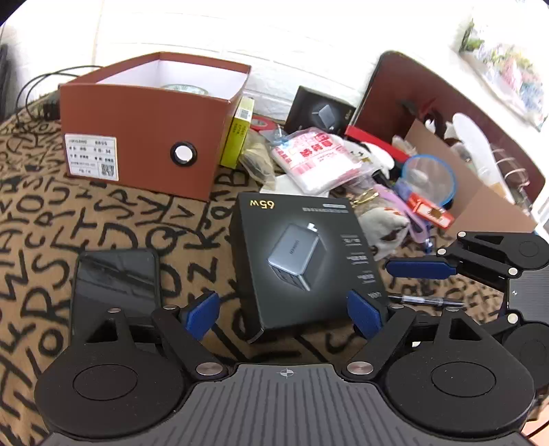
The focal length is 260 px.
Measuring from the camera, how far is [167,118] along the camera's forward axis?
0.189m

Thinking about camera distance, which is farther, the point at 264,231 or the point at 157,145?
the point at 157,145

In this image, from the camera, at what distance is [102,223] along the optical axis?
18.8 cm

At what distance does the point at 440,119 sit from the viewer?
390 millimetres

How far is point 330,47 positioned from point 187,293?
0.529 meters

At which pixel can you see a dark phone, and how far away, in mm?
[115, 281], 156 mm

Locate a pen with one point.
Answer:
[425, 301]

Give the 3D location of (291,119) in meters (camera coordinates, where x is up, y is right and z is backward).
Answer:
(0.196, 0.012, -0.416)

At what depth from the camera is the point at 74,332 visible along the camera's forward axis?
0.118m

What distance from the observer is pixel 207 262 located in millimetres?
202

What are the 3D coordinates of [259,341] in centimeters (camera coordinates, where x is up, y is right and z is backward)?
(-7.5, -1.7, -16.6)

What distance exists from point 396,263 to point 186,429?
193 mm

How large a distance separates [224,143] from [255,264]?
0.168 metres

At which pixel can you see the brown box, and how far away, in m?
(148, 134), 0.196 m

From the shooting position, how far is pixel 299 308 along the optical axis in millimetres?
149

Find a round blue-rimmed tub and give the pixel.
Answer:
(429, 175)

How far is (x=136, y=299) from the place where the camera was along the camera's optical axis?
6.07 inches

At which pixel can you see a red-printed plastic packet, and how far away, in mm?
[316,158], 328 mm

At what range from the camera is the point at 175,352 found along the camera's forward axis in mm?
65

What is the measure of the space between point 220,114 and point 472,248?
9.13 inches

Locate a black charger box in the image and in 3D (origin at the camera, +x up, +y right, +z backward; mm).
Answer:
(305, 261), at (-19, 14, -169)

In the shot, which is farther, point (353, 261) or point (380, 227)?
point (380, 227)
